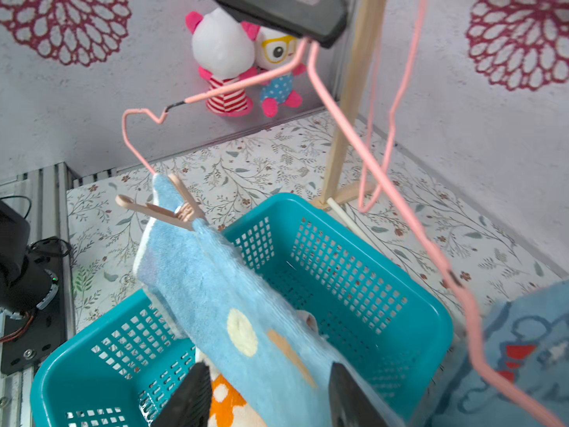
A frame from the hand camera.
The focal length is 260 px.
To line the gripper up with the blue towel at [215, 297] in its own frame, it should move 49 millimetres to the left and 65 millimetres down.
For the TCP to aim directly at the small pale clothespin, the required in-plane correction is 64 millimetres to the left and 7 millimetres up.
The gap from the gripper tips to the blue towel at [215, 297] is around 145 millimetres.
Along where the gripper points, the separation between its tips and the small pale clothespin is 127 millimetres.
